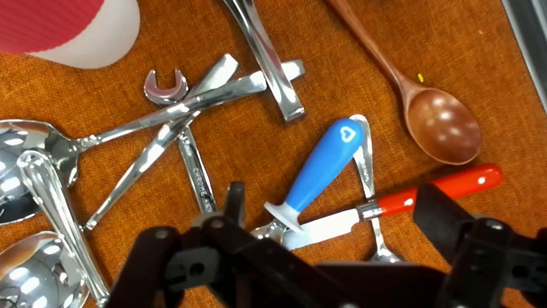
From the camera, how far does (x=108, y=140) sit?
0.21 metres

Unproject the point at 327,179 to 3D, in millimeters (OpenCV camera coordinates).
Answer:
(38, 17, 223)

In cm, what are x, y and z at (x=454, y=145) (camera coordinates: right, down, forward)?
(13.2, -0.7, 22.9)

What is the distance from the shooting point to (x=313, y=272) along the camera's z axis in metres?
0.08

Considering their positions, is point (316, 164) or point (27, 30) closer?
point (27, 30)

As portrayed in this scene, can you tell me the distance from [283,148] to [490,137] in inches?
6.43

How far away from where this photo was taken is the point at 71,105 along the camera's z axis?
21.1 cm

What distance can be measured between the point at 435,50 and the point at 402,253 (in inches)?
6.23

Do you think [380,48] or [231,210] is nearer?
[231,210]

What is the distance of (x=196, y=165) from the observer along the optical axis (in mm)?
220

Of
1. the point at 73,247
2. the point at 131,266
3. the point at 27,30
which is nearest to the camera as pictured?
the point at 131,266

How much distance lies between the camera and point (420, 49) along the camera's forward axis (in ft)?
0.78

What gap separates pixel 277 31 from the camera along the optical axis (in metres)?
0.22

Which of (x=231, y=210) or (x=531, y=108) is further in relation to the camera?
(x=531, y=108)

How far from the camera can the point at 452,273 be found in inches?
3.23

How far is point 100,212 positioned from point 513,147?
0.31m

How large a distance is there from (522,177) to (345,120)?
0.16 m

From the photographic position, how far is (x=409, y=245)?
248 millimetres

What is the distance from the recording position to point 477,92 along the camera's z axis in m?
0.24

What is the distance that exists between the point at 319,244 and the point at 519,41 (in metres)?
0.22

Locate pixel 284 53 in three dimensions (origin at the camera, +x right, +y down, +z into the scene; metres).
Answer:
(0.007, -0.073, 0.225)

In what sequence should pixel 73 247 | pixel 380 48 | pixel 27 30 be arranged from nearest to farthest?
pixel 27 30, pixel 73 247, pixel 380 48

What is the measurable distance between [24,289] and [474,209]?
31.8 centimetres
